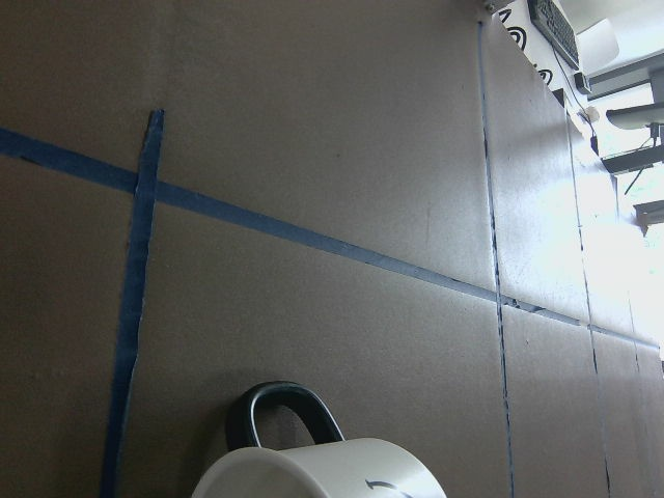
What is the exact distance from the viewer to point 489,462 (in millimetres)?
436

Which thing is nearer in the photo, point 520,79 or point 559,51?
point 520,79

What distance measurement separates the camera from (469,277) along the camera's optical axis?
462 millimetres

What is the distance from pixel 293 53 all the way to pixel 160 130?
0.123 metres

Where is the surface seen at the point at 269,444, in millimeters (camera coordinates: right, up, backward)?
(-33, -100, -249)

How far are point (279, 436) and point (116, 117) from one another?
0.577ft

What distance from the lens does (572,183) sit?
0.836 meters

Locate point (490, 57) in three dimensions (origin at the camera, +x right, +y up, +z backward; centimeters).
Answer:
(19.8, 24.3, -60.4)

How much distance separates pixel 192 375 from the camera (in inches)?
8.71

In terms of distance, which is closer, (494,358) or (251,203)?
(251,203)

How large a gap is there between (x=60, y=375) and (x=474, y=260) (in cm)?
38.5

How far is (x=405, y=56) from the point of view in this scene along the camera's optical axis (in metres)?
0.428

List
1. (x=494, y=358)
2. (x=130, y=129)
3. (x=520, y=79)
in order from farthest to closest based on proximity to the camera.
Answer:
(x=520, y=79), (x=494, y=358), (x=130, y=129)

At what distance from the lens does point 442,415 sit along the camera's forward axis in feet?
1.263

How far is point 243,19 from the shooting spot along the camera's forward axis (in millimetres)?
281

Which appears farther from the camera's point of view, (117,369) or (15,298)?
(117,369)

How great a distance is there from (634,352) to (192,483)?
110.6cm

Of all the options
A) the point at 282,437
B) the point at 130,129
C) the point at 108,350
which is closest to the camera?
the point at 108,350

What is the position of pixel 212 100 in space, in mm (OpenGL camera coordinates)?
(-63, 80, -254)

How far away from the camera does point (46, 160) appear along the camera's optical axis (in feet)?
0.612

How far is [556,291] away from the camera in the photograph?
670 mm

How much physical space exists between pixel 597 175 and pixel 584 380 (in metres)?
0.495

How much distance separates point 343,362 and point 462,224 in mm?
224
